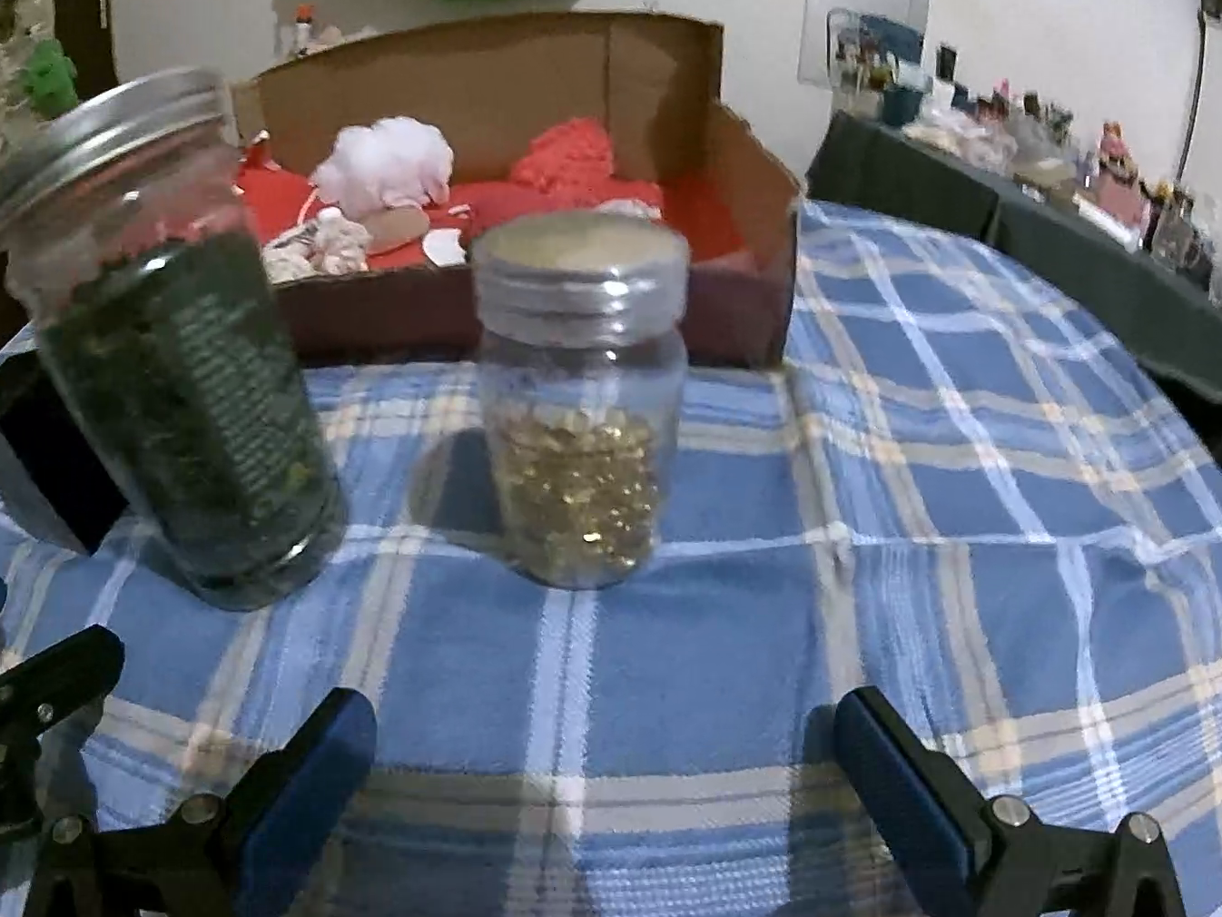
Input: Tell me how wide the small jar at (x=583, y=294) is.
Output: About 1.6 inches.
